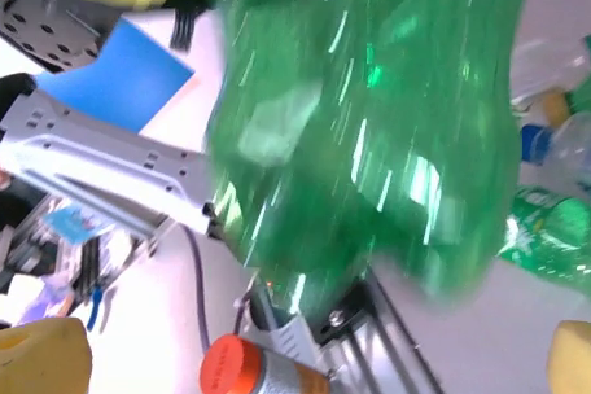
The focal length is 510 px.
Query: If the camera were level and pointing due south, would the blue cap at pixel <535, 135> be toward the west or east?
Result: West.
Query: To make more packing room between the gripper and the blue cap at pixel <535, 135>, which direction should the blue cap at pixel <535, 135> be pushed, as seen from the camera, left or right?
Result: Right.
